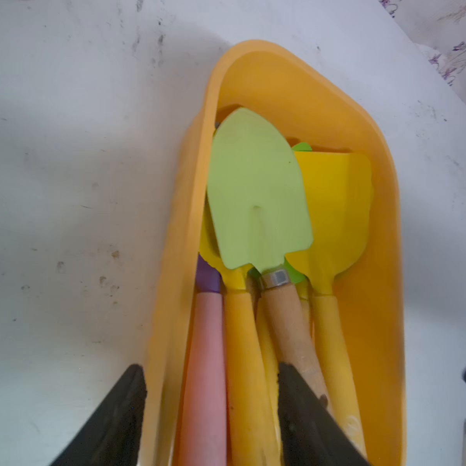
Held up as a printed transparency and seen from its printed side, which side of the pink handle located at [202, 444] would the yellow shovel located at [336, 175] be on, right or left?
Right.

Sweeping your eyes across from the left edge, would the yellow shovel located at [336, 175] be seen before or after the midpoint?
After.

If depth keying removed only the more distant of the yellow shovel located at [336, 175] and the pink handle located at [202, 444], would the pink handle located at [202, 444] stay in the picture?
Yes.

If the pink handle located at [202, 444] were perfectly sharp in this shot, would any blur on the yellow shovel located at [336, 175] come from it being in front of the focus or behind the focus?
Behind the focus.

